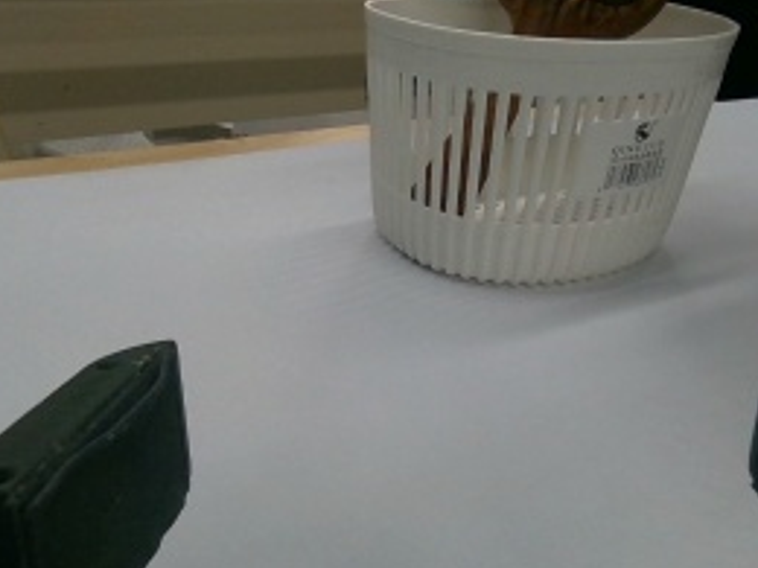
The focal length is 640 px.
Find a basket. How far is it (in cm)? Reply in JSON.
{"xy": [534, 132], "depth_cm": 23.2}
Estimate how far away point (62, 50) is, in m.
1.198
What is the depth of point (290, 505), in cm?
17.4
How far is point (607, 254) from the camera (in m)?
0.275
